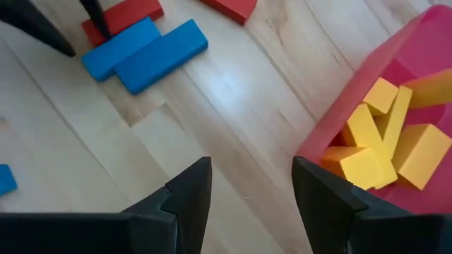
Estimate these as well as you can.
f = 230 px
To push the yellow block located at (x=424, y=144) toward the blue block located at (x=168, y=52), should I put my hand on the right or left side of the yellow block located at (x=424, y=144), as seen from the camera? Right.
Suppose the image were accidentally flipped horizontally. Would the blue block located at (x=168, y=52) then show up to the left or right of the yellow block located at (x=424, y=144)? Right.
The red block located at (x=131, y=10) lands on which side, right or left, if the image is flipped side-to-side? Right.
